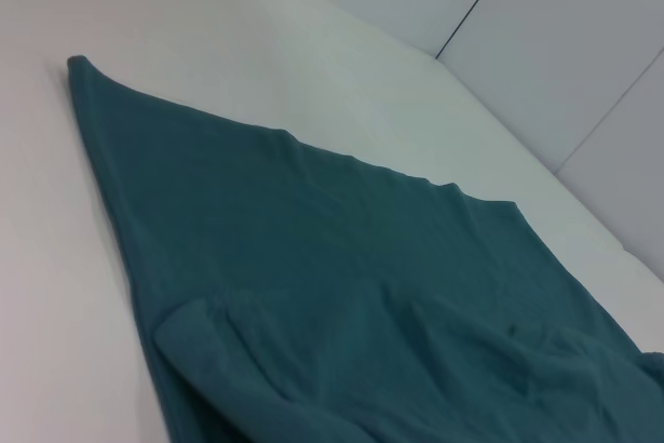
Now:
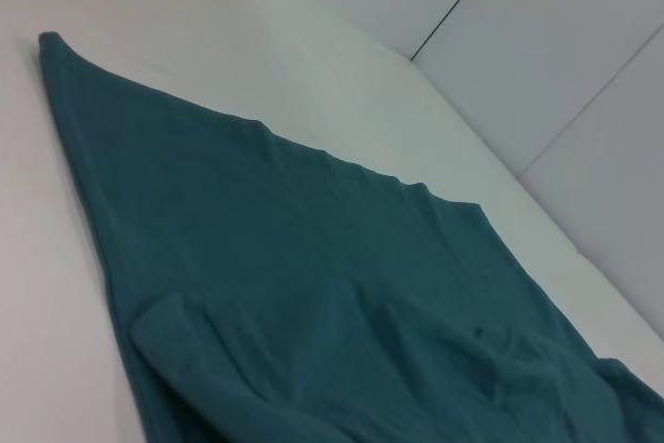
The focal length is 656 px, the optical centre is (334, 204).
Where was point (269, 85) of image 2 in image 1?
[293, 93]
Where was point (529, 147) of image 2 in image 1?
[561, 139]
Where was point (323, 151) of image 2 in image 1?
[350, 156]
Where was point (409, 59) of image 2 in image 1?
[434, 57]
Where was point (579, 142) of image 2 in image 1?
[612, 131]
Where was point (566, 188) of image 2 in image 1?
[601, 179]
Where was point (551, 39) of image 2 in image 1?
[577, 28]
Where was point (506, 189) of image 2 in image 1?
[539, 184]
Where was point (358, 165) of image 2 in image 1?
[387, 168]
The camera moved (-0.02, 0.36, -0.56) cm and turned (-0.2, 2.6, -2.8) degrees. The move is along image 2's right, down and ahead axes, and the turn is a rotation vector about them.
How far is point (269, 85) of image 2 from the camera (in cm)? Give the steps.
Same point in image 1: (293, 93)
Lens distortion: small
Corrected for the turn = (293, 93) rotated by (0.2, -2.6, 2.8) degrees = (269, 88)
Disparity in y = 88 - 85 = 3 px, too small to triangulate
Depth ~ 67.6 cm
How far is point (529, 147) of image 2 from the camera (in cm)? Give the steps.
Same point in image 1: (561, 139)
Lens distortion: small
Corrected for the turn = (561, 139) rotated by (0.2, -2.6, 2.8) degrees = (531, 148)
Disparity in x = 531 - 529 = 2 px, too small to triangulate
Depth ~ 117.9 cm
